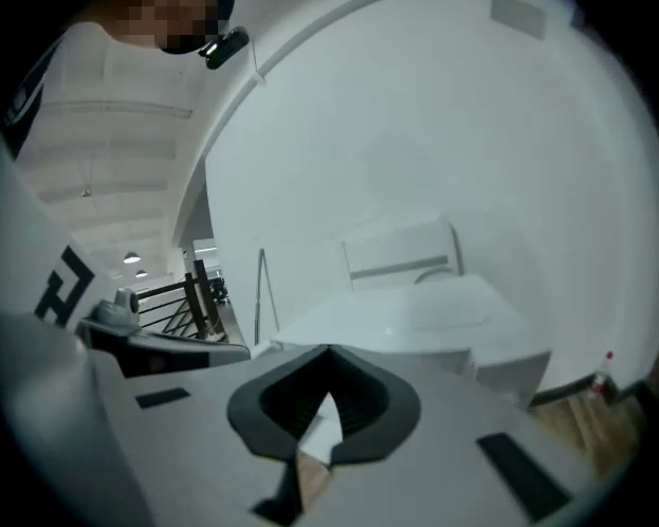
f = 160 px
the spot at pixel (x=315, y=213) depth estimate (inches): 24.2
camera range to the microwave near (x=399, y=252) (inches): 17.4
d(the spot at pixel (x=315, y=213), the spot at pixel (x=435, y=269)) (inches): 18.3
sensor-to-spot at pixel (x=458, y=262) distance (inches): 14.5
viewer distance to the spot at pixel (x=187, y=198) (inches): 67.4
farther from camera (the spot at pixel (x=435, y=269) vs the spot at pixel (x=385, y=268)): spot at pixel (x=385, y=268)
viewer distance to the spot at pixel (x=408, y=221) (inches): 17.3
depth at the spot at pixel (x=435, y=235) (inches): 15.1
